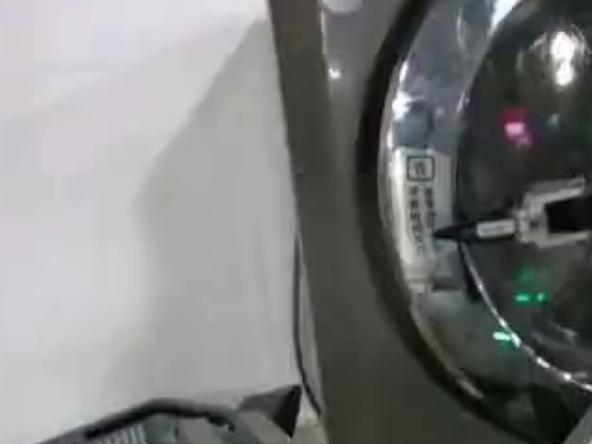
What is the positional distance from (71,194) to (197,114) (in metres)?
0.29

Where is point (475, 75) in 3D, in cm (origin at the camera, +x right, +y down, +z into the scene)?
(15.8, -12.9, 53.2)

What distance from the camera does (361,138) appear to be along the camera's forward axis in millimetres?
580

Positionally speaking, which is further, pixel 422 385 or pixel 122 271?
pixel 122 271

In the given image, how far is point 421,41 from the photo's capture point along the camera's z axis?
0.53 m

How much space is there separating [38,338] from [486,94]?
1.06m

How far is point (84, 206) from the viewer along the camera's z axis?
4.316 feet

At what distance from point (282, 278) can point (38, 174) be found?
20.49 inches

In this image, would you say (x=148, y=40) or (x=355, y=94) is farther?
(x=148, y=40)

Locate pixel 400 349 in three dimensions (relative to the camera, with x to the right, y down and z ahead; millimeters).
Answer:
(102, 124, 587)

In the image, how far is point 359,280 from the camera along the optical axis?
1.931 ft

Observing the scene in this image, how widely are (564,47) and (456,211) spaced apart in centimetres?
19.9

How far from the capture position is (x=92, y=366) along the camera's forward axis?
1.30 meters

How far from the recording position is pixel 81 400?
1.30 meters

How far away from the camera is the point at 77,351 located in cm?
130.5

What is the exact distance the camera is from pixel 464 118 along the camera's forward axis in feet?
1.76

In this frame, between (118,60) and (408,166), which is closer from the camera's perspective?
(408,166)

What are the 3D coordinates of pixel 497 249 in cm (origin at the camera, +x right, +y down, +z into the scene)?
(19.5, 2.6, 57.5)

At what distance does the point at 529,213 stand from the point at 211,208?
953 millimetres

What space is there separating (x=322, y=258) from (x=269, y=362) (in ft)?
2.54

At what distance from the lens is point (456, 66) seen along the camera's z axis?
530 millimetres
